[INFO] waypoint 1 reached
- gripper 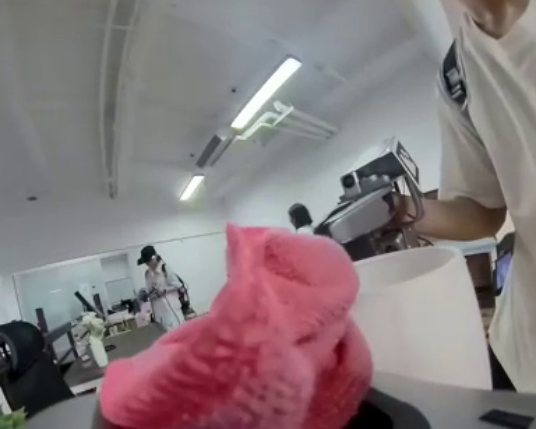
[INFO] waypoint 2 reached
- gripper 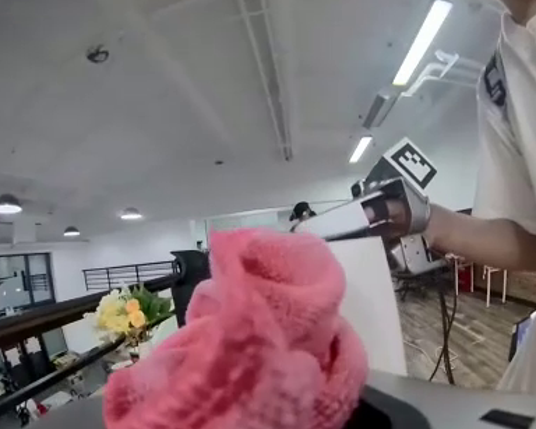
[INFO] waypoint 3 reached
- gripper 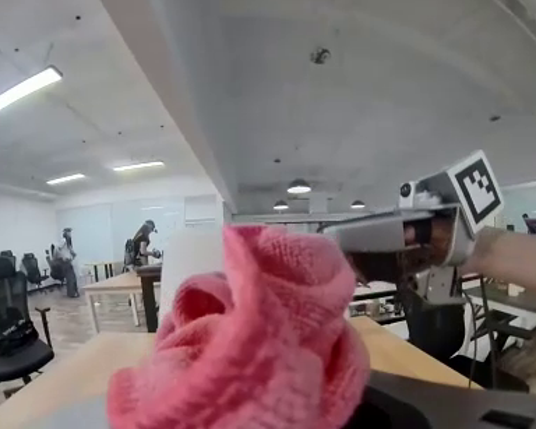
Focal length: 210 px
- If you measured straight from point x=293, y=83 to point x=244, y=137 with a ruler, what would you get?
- ~5.7 feet
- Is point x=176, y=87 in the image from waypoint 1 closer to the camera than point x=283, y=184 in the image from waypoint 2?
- yes
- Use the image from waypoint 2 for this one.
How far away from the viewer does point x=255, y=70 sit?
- ~8.8 feet
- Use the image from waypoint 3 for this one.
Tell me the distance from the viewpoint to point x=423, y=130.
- ~12.2 feet
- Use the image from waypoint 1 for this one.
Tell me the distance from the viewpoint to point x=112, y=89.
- ~6.6 feet
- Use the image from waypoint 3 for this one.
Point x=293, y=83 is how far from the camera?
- ~9.9 feet
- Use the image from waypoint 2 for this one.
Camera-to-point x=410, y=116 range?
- ~10.8 feet
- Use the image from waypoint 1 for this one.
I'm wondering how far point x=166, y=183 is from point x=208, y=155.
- ~7.0 feet
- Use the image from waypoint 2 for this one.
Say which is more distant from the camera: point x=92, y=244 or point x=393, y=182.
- point x=92, y=244
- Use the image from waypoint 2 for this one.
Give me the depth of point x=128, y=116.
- ~9.7 feet
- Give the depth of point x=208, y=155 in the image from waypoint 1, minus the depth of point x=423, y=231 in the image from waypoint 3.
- 9.3 feet
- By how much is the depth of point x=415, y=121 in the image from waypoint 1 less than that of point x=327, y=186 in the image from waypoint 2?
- 9.3 feet
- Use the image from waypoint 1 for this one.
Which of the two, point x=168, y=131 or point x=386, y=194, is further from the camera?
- point x=168, y=131
